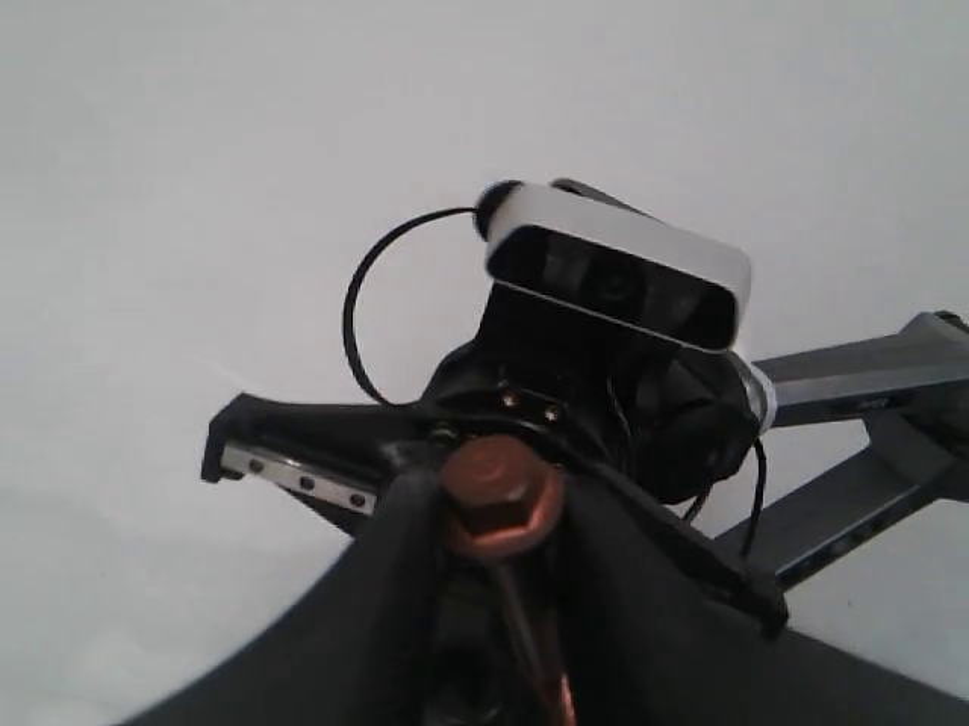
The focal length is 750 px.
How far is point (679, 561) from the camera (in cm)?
20.4
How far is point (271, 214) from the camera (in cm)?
64.0
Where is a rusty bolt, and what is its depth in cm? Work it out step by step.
Location: (506, 492)
Endpoints: (497, 435), (508, 556)
Apparent size = √((508 − 497)² + (556 − 435)²) = 121 px
Physical size ≈ 1.7 cm
Distance = focal length × physical size / apparent size = 750 × 1.7 / 121 = 10.5 cm
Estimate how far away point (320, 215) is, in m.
0.644
